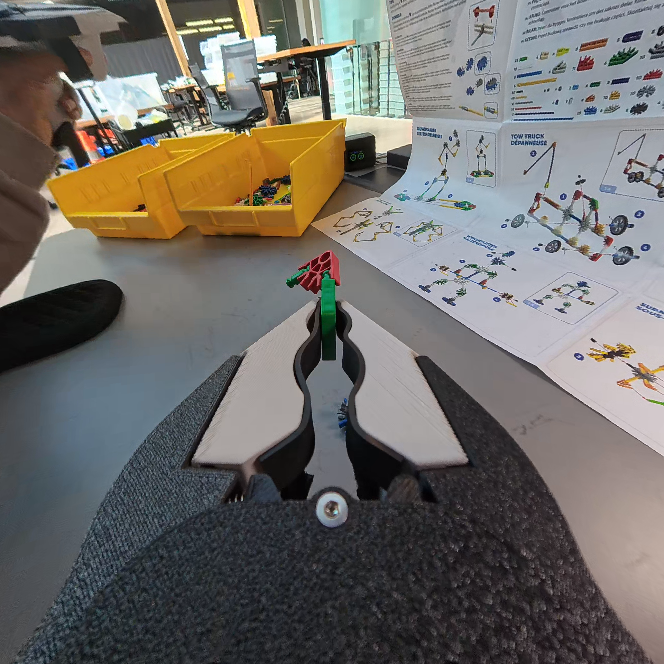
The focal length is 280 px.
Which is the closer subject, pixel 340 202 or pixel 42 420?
pixel 42 420

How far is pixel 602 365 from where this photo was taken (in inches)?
8.31

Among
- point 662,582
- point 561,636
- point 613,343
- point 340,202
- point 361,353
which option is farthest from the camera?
point 340,202

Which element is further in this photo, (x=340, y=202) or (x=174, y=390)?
(x=340, y=202)

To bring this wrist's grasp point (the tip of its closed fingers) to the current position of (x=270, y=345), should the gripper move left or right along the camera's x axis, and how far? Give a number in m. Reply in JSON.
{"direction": "left", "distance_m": 0.022}

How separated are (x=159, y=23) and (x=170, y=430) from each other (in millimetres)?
8021

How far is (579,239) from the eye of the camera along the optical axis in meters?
0.300

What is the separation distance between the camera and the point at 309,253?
1.292ft

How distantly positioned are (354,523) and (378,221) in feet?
1.440

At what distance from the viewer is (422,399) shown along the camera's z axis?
0.080 m

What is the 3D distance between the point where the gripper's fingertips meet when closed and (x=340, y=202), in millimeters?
422

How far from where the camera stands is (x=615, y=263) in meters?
0.276

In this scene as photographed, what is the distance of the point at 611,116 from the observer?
0.792ft

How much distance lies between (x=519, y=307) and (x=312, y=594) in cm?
29.4

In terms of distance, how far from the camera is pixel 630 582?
5.15 inches

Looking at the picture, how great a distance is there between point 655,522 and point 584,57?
1.148ft

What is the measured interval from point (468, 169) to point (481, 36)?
138 millimetres

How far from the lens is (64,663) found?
0.036m

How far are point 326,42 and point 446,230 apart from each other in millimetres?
6491

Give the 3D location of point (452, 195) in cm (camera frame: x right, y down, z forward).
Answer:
(18.3, -20.7, 42.3)

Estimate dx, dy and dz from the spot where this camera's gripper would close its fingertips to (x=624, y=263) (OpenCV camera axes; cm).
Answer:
(28.6, -5.3, 11.9)

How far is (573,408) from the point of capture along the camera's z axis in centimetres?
19.2

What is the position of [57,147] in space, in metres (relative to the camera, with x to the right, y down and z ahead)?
(-0.365, -0.246, 0.371)

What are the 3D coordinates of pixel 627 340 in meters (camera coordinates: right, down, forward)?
(0.237, 0.007, 0.223)

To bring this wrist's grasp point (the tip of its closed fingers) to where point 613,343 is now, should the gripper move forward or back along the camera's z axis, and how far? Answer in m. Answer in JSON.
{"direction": "forward", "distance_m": 0.071}

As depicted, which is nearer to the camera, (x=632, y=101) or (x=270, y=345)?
(x=270, y=345)

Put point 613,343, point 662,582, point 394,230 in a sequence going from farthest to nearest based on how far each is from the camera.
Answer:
point 394,230 → point 613,343 → point 662,582
